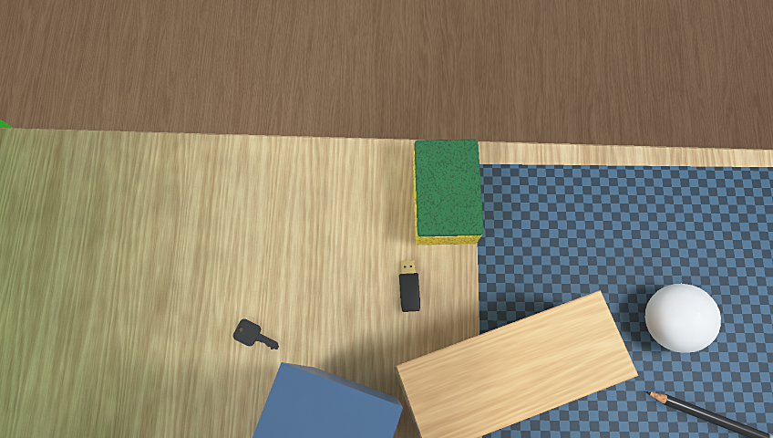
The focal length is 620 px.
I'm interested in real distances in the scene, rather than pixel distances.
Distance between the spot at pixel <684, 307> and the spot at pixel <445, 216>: 0.202 m
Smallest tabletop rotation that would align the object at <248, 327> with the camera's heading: 64°
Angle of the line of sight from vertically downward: 14°
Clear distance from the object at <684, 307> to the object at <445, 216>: 0.150 m
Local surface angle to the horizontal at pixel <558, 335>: 0°
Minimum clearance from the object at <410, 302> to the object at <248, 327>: 0.111 m
